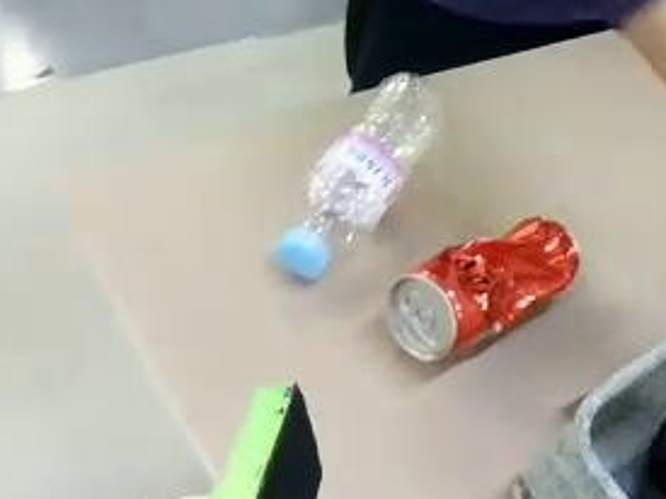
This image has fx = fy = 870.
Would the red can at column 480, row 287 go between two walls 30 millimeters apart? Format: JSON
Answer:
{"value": false}
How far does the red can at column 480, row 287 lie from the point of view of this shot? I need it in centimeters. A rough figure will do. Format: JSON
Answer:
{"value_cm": 51}
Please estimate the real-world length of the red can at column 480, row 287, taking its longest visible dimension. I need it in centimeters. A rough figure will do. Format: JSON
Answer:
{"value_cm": 13}
